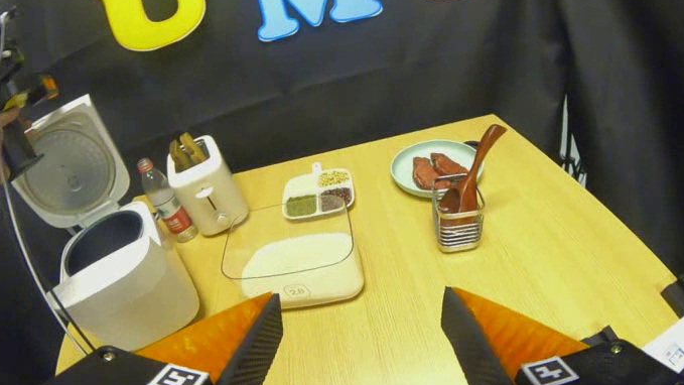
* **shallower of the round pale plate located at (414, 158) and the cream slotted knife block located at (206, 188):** The cream slotted knife block.
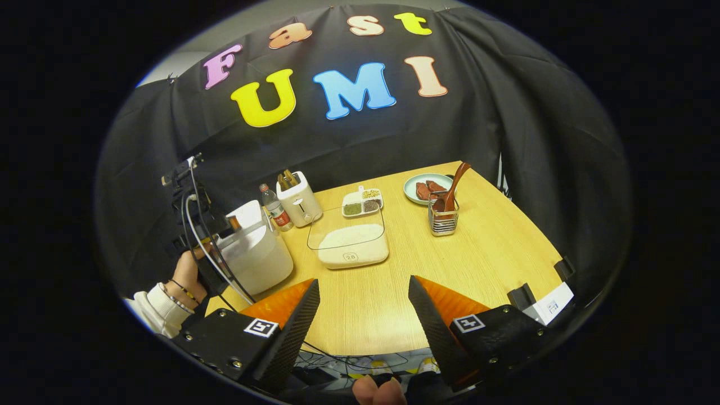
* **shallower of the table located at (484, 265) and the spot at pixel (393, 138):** The table located at (484, 265).
